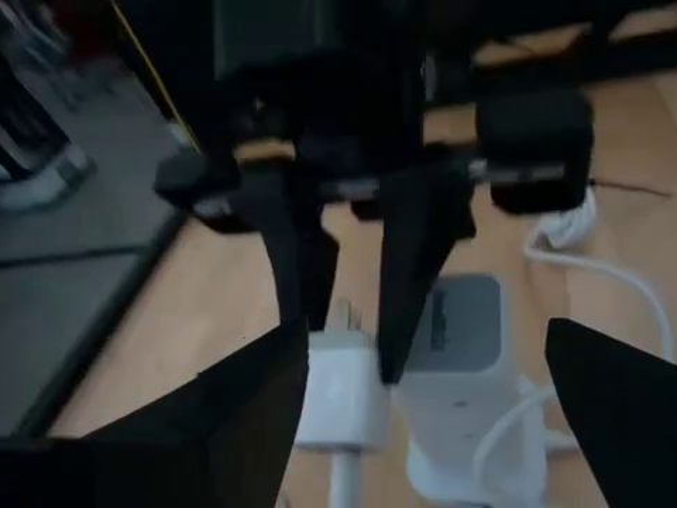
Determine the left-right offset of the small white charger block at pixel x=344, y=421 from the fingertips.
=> left 0.9 inches
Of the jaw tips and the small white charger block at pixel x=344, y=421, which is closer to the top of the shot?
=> the jaw tips
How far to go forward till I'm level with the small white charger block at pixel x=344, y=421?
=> ~1.0 inches
